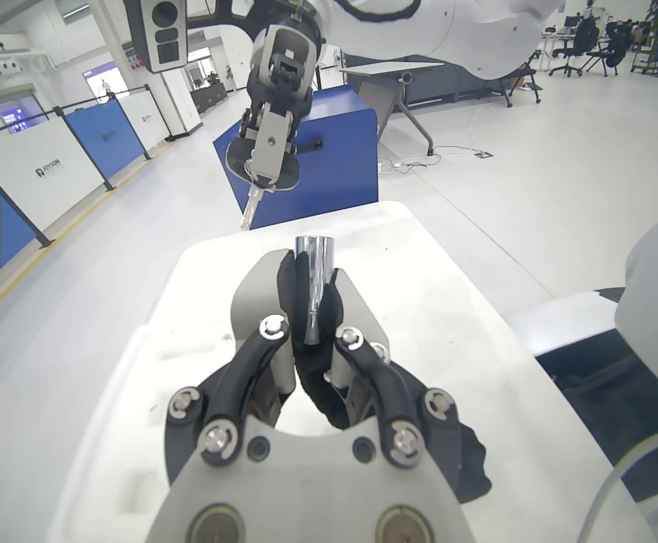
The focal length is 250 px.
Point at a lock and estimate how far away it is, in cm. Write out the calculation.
Pixel: (314, 263)
Edges: (314, 236), (314, 344)
Size in the image = 344 - 236 = 108 px
Actual size ≈ 5.1 cm
Distance from the camera = focal length · actual size / size in the image = 250 · 5.1 / 108 = 11.8 cm
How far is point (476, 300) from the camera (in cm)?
37.9
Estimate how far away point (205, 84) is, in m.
5.901
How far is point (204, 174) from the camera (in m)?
3.201
